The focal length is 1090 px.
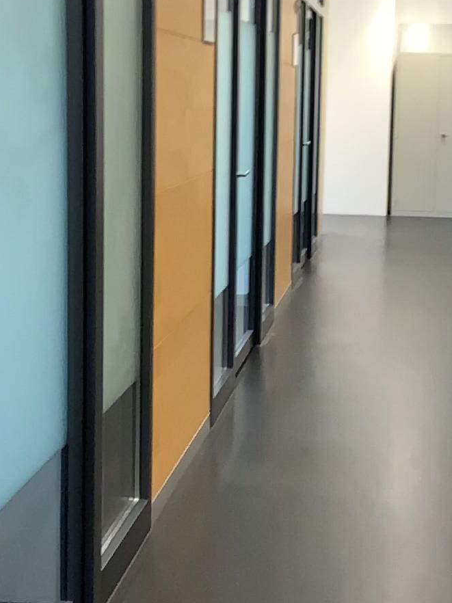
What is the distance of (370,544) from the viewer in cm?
341

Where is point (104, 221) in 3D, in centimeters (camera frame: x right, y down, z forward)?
(-32, -21, 288)

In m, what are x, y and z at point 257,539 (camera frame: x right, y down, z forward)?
(0.10, 0.74, 3.46)

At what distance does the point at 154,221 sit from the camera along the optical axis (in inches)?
140

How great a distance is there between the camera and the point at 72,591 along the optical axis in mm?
2893

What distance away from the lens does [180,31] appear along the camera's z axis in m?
3.55

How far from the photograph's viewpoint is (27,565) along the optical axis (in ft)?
9.79

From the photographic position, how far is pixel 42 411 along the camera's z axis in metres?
2.65

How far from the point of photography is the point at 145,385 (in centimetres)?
358

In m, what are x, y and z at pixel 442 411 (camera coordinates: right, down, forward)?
(0.95, 0.48, 4.77)

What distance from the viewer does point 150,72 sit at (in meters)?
3.45

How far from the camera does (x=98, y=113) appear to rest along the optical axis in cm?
274
